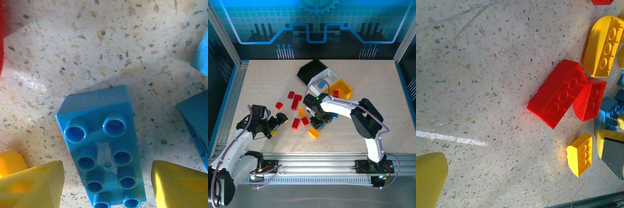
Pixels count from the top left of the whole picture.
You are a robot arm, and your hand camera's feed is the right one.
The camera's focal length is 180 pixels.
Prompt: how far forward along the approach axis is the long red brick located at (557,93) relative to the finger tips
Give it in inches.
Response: 3.4 inches

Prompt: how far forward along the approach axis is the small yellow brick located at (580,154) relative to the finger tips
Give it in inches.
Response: 4.5 inches

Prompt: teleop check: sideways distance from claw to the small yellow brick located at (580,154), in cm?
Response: 6.2 centimeters to the right

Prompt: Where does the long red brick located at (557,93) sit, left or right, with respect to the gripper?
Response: Right

